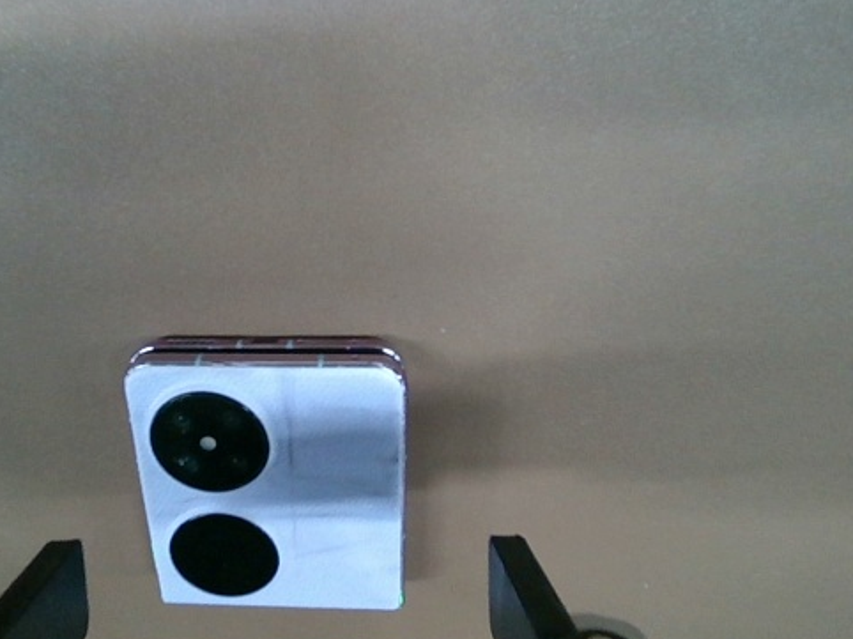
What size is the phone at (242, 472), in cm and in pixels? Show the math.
Physical size ≈ 7.0 cm
Edges: (138, 472), (404, 472)
Size in the image = 404 - 138 = 266 px
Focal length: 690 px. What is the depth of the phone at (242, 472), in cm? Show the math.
Depth = focal length · physical size / size in the image = 690 · 7.0 / 266 = 18.2 cm
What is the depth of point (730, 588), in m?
0.21
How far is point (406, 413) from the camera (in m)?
0.17
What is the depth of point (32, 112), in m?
0.16
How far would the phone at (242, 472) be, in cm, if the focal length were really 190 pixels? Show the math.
Depth = focal length · physical size / size in the image = 190 · 7.0 / 266 = 5.0 cm
